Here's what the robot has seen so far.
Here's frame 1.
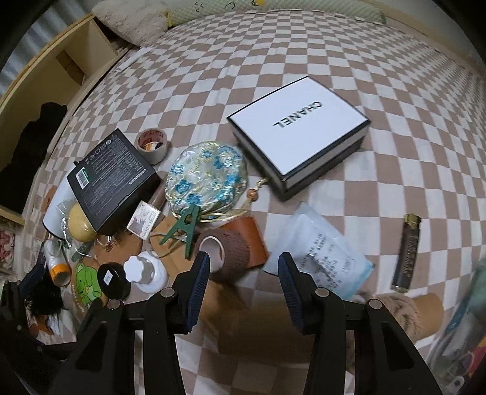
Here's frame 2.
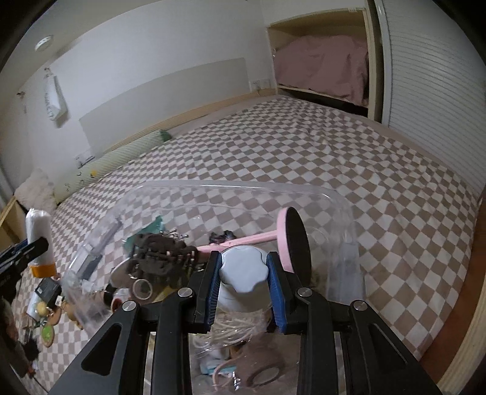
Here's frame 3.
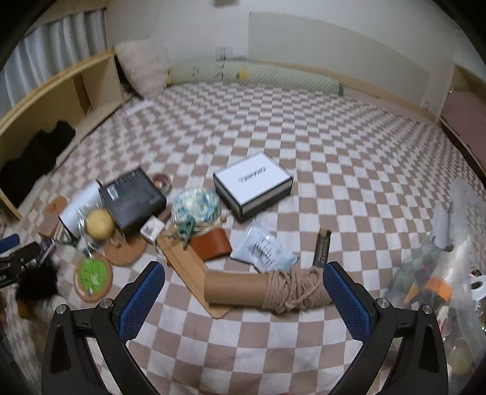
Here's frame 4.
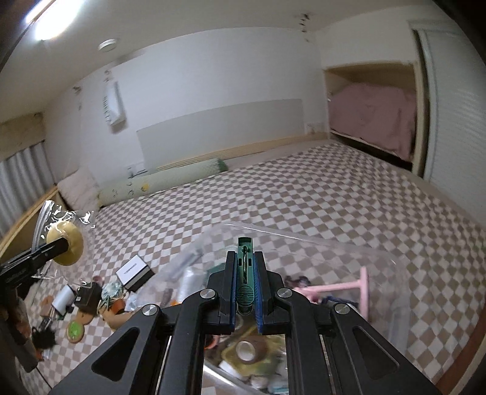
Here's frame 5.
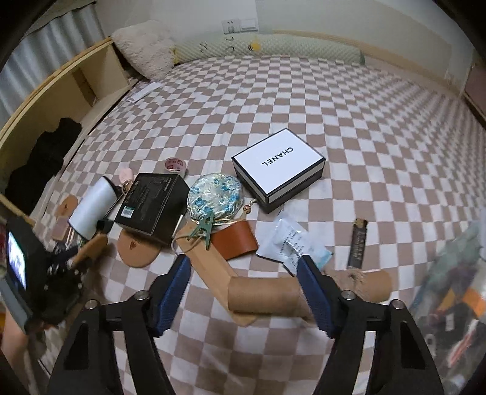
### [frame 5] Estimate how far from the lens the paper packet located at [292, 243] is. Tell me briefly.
Roughly 0.23 m from the viewpoint.

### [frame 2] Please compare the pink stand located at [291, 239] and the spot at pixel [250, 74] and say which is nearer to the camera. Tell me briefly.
Closer: the pink stand located at [291, 239]

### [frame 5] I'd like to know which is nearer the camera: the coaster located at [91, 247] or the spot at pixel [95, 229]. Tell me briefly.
The coaster located at [91, 247] is nearer the lens.

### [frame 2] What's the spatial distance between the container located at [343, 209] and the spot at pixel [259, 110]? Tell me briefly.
Somewhere around 1.04 m.

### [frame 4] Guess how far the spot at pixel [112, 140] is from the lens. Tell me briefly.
About 0.99 m.

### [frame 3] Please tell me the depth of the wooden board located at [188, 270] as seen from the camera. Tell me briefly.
0.26 m or so.

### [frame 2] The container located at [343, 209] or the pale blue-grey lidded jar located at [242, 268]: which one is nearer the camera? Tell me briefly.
Pretty sure it's the pale blue-grey lidded jar.

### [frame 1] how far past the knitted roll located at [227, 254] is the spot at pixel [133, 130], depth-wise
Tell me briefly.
The gap is 0.13 m.

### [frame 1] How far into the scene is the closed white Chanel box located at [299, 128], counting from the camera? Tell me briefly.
Roughly 0.15 m from the viewpoint.

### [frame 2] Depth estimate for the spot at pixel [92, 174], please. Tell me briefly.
I'd say 0.87 m.

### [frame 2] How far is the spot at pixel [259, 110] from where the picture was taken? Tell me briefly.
Somewhere near 1.03 m.

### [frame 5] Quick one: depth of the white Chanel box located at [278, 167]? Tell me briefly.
About 0.26 m.

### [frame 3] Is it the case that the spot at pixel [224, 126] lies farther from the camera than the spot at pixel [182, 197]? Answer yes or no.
Yes.

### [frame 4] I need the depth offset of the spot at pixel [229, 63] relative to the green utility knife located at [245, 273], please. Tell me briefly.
0.83 m.

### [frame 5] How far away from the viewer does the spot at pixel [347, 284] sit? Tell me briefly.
Somewhere near 0.17 m.

